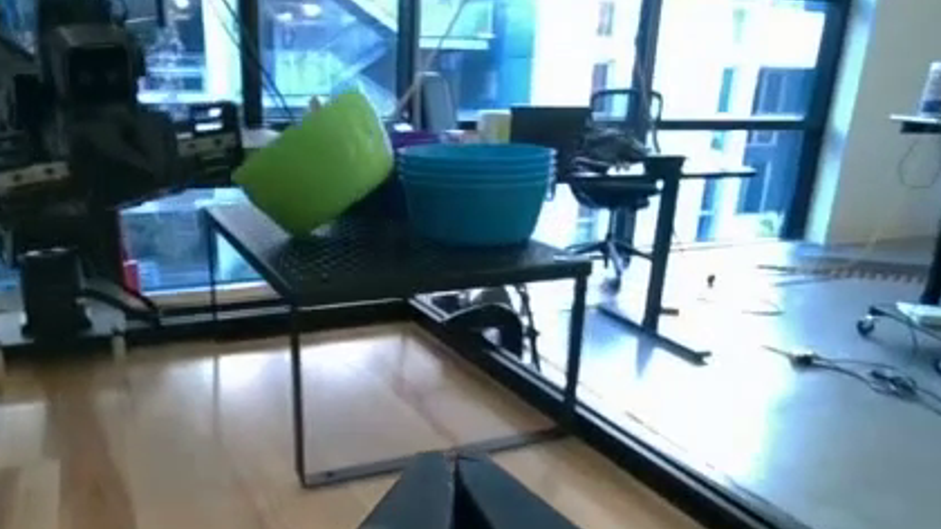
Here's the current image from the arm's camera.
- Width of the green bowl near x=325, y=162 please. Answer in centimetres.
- 7.0 cm
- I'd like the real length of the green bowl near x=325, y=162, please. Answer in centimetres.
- 11.5 cm
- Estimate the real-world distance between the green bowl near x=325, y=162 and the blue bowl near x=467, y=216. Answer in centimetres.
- 11.1 cm
